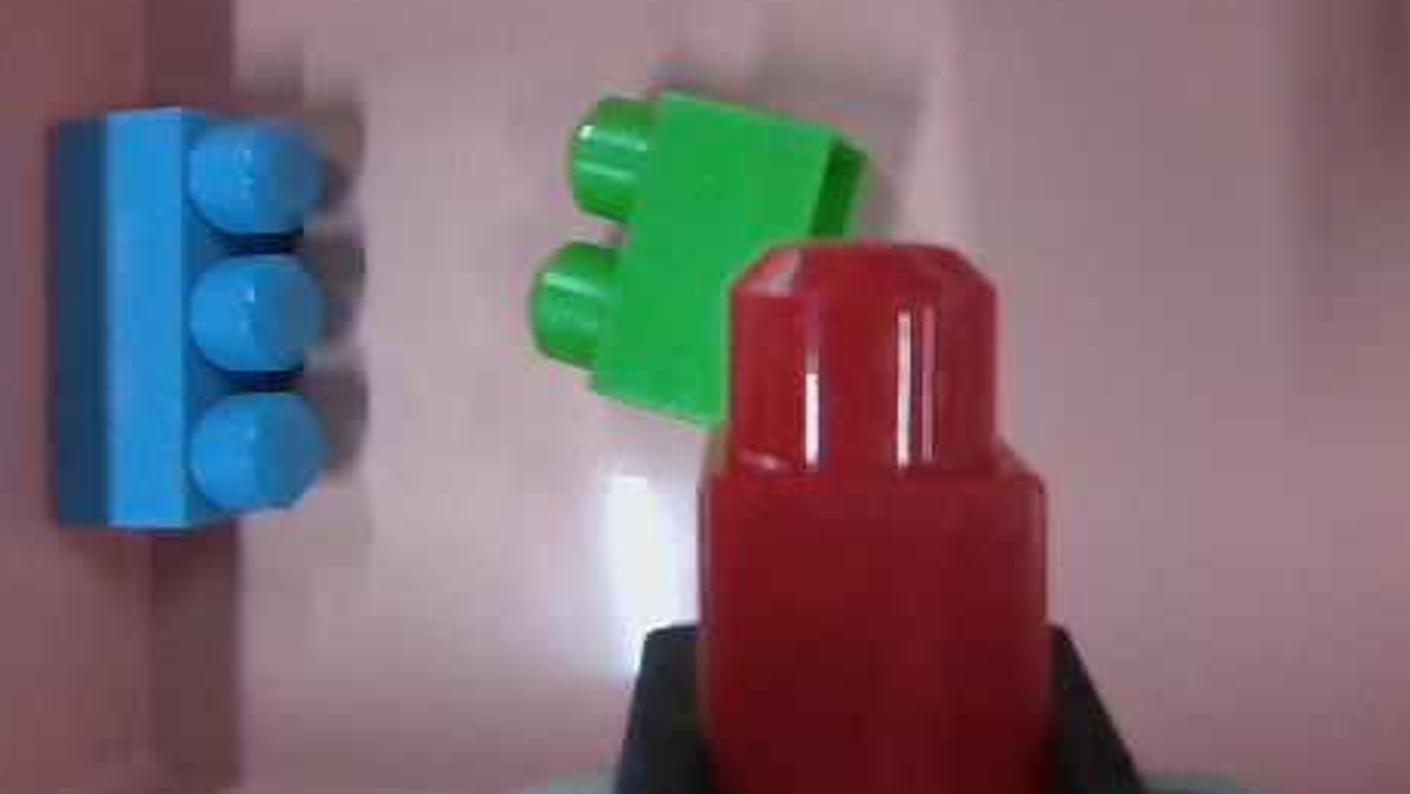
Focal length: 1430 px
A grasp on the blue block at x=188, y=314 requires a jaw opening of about 61 millimeters.
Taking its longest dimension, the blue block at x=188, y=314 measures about 95 millimeters.
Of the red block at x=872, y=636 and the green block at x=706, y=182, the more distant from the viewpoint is the green block.
